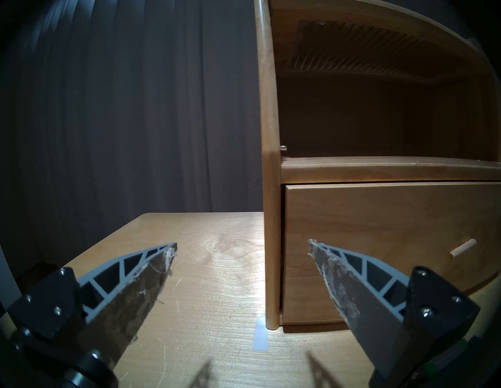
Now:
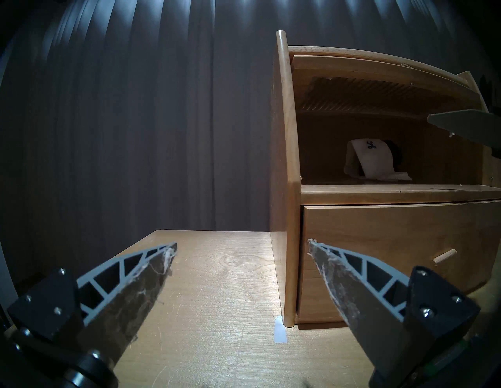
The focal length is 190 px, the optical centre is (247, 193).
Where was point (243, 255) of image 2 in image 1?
[231, 239]
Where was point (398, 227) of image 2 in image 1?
[412, 212]
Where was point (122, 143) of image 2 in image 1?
[111, 124]
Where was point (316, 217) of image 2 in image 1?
[302, 200]
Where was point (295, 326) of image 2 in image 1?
[280, 328]
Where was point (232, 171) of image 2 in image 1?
[226, 148]
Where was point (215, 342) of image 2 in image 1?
[184, 346]
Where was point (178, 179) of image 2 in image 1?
[170, 158]
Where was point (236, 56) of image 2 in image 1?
[227, 23]
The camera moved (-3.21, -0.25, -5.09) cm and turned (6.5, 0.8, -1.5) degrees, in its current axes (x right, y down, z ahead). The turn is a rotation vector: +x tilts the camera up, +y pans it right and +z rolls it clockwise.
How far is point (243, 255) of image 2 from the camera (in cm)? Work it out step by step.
In image 1: (231, 239)
Lens distortion: small
Without the rotation = (231, 239) rotated by (-6.5, -0.8, 1.5) degrees = (226, 262)
Shift in x = 226 - 243 = -17 px
Pixels from centre = 226 - 247 = -21 px
Depth = (focal length * move right - pixels from centre * move ahead) / shift = (190 * (-3.21) - (-21) * (-5.09)) / (-17) = (-609.9 - 106.89) / (-17) = -716.79 / (-17) = 42.2 cm
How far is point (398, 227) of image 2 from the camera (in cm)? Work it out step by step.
In image 1: (412, 212)
Lens distortion: too large to triangulate
Estimated depth ~ 18.7 cm
